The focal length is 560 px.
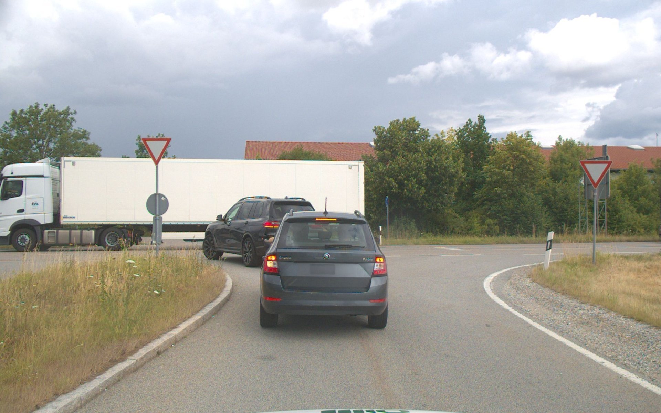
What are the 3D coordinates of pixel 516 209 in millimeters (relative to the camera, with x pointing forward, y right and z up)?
(38931, 12685, -407)

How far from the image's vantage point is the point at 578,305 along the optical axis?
9.06 meters

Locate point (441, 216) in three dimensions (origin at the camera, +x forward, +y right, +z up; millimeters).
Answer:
(43082, 8182, -962)

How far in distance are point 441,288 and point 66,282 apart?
22.5ft

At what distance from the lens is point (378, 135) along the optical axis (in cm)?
4018

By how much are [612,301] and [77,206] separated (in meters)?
22.3

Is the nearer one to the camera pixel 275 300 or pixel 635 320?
pixel 275 300

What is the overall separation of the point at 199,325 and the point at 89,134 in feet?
112

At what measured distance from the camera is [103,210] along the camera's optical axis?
81.3ft

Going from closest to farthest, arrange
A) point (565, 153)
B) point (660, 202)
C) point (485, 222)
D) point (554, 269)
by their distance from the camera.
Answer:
point (554, 269) → point (485, 222) → point (660, 202) → point (565, 153)

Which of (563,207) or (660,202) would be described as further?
(660,202)

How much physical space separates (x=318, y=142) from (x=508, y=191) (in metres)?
31.8

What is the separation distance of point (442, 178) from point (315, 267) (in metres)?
33.2

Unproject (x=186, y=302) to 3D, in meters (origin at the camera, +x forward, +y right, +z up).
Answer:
(7.78, -2.09, -1.33)

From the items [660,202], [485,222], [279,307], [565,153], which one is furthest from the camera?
[565,153]

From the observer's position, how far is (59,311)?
750 centimetres

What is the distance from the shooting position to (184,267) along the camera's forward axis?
1147 cm

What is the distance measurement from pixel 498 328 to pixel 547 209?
35470 mm

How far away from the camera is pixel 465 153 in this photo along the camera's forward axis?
47.5m

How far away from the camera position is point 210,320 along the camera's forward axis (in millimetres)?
7419

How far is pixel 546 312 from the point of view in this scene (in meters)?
8.80

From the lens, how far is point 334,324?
20.8ft

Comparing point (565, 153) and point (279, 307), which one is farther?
point (565, 153)
